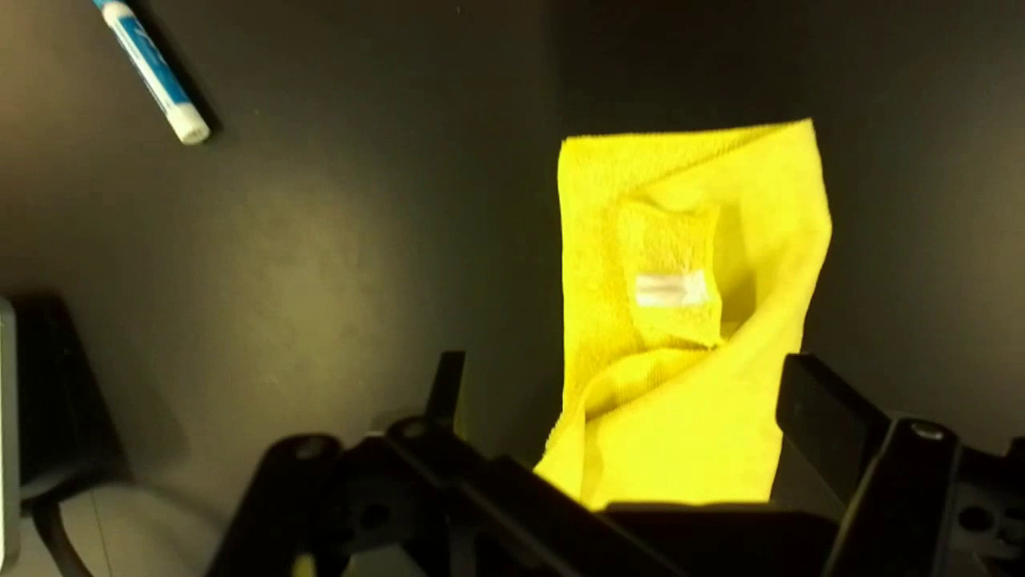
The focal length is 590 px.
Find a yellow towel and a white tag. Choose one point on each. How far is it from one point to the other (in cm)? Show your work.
Yellow towel: pixel (695, 211), depth ≈ 31.9 cm
White tag: pixel (663, 289), depth ≈ 31.8 cm
Offset across the image ≈ 4.6 cm
Depth offset = 31.9 - 31.8 = 0.1 cm
Straight-line distance = √(offset across the image² + depth offset²) = √(4.6² + 0.1²) = 4.6 cm
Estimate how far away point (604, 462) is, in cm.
33.1
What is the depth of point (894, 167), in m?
0.303
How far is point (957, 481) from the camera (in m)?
0.099
